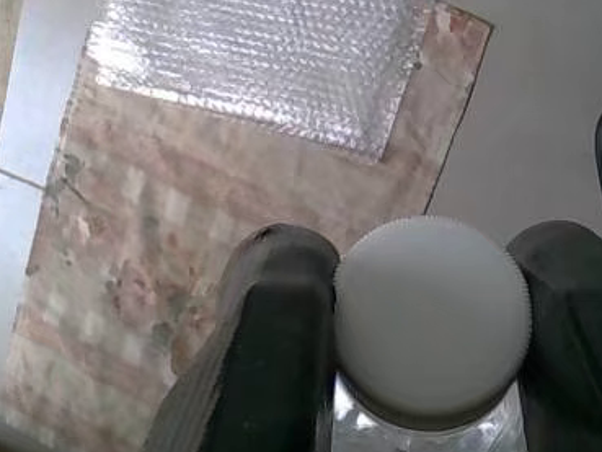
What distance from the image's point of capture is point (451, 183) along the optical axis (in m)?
0.620

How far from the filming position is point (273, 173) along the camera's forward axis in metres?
0.671

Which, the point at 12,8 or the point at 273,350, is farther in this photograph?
the point at 12,8

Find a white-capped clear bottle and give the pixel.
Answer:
(434, 327)

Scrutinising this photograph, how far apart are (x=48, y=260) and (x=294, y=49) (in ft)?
1.249

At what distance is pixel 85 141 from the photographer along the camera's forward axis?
73.5 centimetres

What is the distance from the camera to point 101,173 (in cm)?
73.9

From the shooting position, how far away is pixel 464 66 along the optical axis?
0.591 metres

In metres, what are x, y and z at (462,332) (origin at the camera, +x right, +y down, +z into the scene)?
(0.020, 0.013, 0.080)

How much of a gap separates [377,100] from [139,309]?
360mm

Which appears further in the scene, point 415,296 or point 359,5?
point 359,5

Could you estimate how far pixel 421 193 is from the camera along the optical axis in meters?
0.630

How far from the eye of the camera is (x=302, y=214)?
67.2 cm

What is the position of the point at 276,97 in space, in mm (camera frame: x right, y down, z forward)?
(-22, -125, 647)

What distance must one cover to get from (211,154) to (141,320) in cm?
21.6

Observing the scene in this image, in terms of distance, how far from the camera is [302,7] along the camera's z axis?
616 mm

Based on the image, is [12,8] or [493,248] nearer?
[493,248]

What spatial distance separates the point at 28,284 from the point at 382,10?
1.676ft
